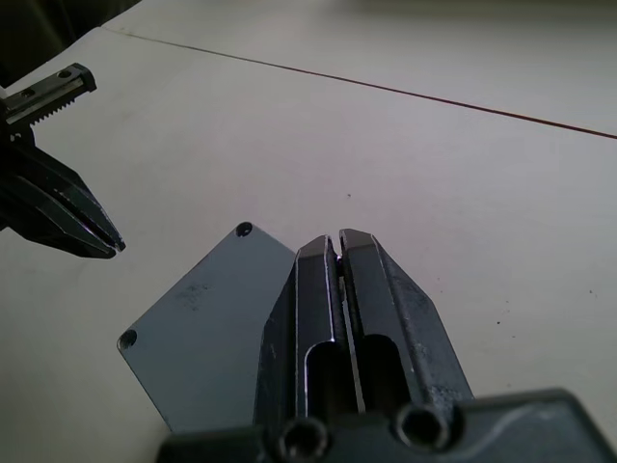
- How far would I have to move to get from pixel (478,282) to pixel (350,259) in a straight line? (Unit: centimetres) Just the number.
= 12
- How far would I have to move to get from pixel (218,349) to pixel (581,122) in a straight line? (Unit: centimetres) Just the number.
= 25
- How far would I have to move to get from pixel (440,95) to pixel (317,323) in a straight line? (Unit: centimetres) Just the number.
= 25
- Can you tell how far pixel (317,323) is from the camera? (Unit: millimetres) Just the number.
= 67
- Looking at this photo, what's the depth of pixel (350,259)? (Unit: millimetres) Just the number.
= 79
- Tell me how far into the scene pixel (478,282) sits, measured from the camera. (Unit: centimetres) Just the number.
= 18
